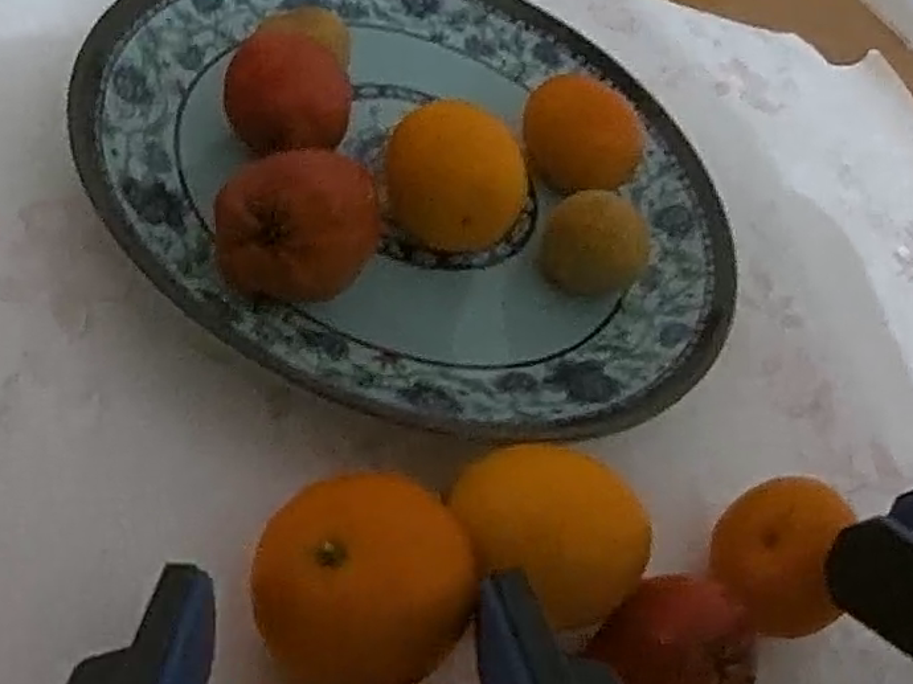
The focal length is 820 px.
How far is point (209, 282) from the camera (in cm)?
16.1
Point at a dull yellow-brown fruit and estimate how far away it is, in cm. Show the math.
Location: (596, 238)
Opposite edges: (594, 191), (594, 297)
Apparent size = 297 - 191 = 106 px
Physical size ~ 2.5 cm
Distance = focal length * physical size / apparent size = 820 * 2.5 / 106 = 19.3 cm
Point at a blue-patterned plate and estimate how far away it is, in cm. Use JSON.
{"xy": [463, 345], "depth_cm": 17.6}
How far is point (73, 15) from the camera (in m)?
0.214
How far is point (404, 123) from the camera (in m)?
0.172
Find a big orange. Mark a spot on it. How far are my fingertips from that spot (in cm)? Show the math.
Where the fingertips would meet: pixel (338, 593), depth ~ 13.1 cm
Big orange: pixel (360, 578), depth ~ 11.5 cm
Ahead = object depth - fingertip depth = 11.5 - 13.1 = -1.6 cm
Right of the fingertips ~ 0.3 cm
Down from the fingertips ~ -0.6 cm
Total distance = sqrt(ahead**2 + right**2 + down**2) = sqrt((-1.6)**2 + 0.3**2 + (-0.6)**2) = 1.7 cm
